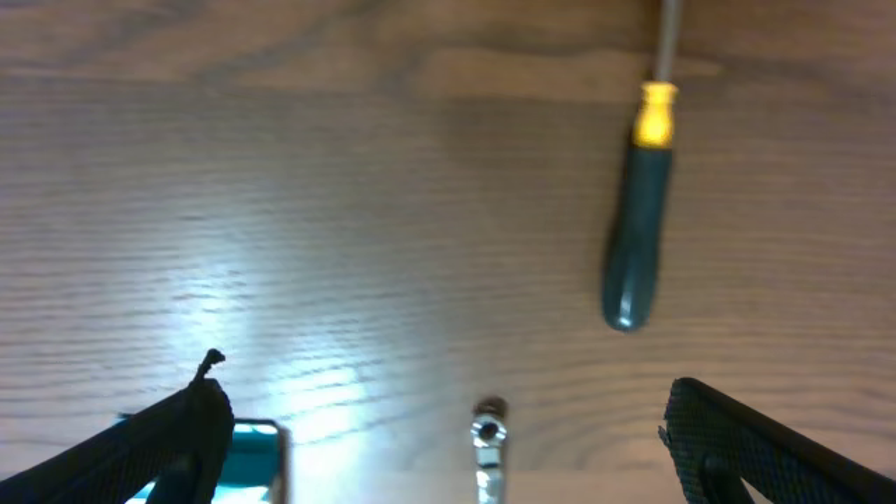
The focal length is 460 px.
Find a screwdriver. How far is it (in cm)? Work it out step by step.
Pixel: (633, 259)
Endpoints: (626, 161), (670, 168)
Apparent size = sqrt((670 - 626)^2 + (168 - 161)^2) = 45 px
Real size ≈ 1.6 cm
Distance = focal length * real size / apparent size = 460 * 1.6 / 45 = 16.4 cm
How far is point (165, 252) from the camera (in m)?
0.187
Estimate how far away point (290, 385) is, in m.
0.208
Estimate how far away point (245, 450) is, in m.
0.211
